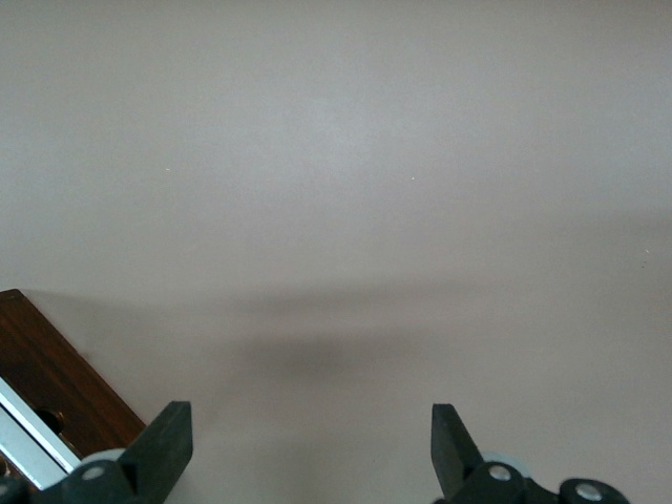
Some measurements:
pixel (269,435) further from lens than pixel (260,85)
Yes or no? yes
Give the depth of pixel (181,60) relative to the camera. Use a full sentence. In camera coordinates, pixel (181,60) has a depth of 523 mm.
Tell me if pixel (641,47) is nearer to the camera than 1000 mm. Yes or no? yes
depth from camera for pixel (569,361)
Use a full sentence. Looking through the camera, pixel (569,361) is about 602 mm away.
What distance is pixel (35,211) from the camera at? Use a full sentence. Relative to the camera, pixel (35,211) sits at a depth of 554 mm.
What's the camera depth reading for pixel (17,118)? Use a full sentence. The estimated depth of pixel (17,118) from the camera is 533 mm.
